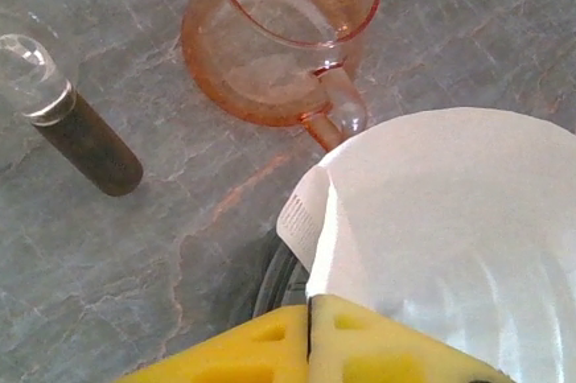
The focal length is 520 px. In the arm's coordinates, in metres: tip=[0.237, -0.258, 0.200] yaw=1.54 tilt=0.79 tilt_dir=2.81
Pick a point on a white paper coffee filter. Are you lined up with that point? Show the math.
White paper coffee filter: at (489, 230)
Spot straight below the gripper: (216, 304)
Error right in the picture ≈ 0.048 m
Error up in the picture ≈ 0.020 m
Picture right, in the arm's axes = (cos(yaw), sin(yaw)) = (cos(1.54), sin(1.54)) = (0.031, 1.000)
Picture up, in the arm's axes = (-sin(yaw), cos(yaw)) = (-1.000, 0.031)
Move = error right · picture right + error up · picture up = 0.048 · (0.031, 1.000) + 0.020 · (-1.000, 0.031) = (-0.019, 0.049) m
Goal = tip + move = (0.237, -0.258) + (-0.019, 0.049) = (0.218, -0.209) m
Distance to move = √((-0.019)² + 0.049²) = 0.053 m
Lined up (within 0.02 m)? 0.053 ≥ 0.02, so no
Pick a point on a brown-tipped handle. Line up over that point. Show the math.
Brown-tipped handle: at (81, 135)
Spot straight below the gripper: (216, 304)
Error right in the picture ≈ -0.063 m
Error up in the picture ≈ 0.065 m
Picture right, in the arm's axes = (cos(yaw), sin(yaw)) = (cos(1.54), sin(1.54)) = (0.031, 1.000)
Picture up, in the arm's axes = (-sin(yaw), cos(yaw)) = (-1.000, 0.031)
Move = error right · picture right + error up · picture up = -0.063 · (0.031, 1.000) + 0.065 · (-1.000, 0.031) = (-0.067, -0.061) m
Goal = tip + move = (0.237, -0.258) + (-0.067, -0.061) = (0.170, -0.319) m
Distance to move = √((-0.067)² + (-0.061)²) = 0.091 m
Lined up to begin with (within 0.02 m)? 0.091 ≥ 0.02, so no
